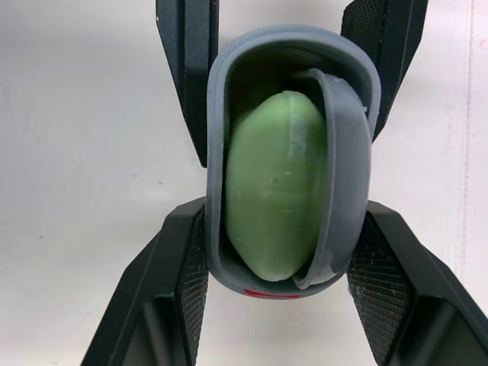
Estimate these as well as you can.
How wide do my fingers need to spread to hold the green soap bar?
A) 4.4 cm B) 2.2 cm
B)
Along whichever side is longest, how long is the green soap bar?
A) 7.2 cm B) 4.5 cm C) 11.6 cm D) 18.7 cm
B)
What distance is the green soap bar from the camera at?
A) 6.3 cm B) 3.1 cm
A)
